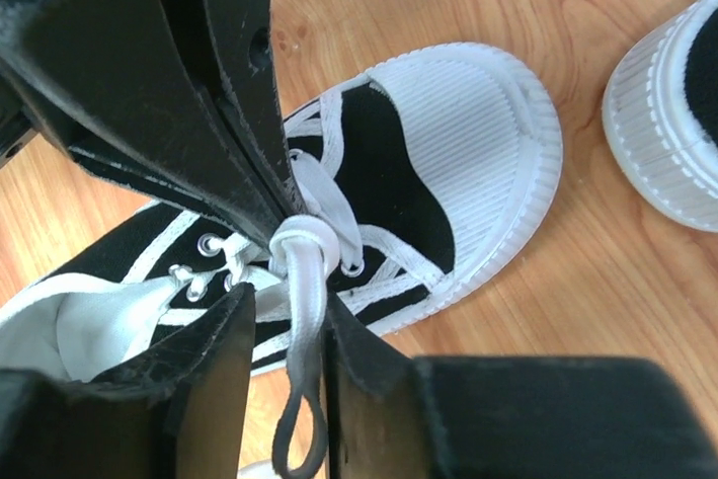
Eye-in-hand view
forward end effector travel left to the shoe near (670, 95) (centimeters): 2.6
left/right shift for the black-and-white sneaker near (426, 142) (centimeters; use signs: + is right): 4.9
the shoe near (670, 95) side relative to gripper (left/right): right
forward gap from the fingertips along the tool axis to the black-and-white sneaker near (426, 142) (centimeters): 3.9
